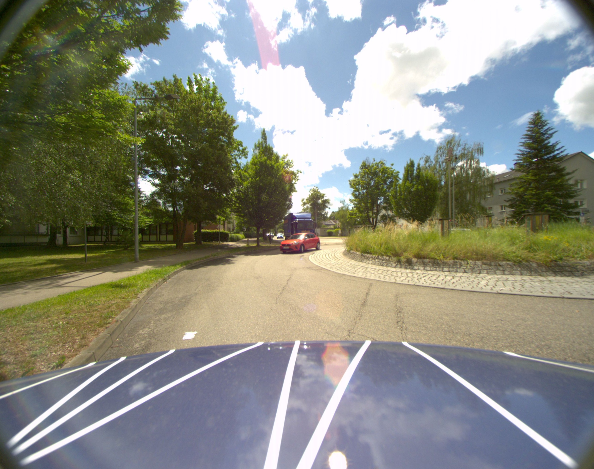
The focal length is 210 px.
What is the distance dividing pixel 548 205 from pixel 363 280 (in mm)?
33600

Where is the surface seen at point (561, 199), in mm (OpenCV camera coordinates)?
(31068, -4373, 24582)

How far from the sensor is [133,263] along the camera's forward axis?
11.0 m

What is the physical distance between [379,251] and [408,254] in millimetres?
1177

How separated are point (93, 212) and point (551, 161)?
4419 centimetres

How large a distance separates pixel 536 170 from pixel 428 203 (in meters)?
15.2

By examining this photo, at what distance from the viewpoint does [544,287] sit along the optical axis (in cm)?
566

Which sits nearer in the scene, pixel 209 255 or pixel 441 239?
pixel 441 239

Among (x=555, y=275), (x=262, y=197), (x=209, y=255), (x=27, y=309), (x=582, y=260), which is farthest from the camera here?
(x=262, y=197)

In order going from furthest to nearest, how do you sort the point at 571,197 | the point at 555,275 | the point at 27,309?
1. the point at 571,197
2. the point at 555,275
3. the point at 27,309

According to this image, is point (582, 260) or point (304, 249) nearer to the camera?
point (582, 260)

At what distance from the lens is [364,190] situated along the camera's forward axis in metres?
43.1

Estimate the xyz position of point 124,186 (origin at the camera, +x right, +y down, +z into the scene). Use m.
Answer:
(-11.10, -3.18, 13.31)

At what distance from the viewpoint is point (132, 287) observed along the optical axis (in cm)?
628

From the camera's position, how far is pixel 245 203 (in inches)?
733

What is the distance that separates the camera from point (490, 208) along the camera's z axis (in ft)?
119

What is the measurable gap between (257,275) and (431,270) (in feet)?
21.1

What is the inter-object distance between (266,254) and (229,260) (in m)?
3.84

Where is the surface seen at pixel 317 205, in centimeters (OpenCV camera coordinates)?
(580, -946, 6299)

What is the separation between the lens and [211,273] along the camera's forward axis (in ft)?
29.9

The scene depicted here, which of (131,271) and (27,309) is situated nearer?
(27,309)

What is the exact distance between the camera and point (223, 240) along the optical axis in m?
29.3

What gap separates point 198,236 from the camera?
23971 millimetres
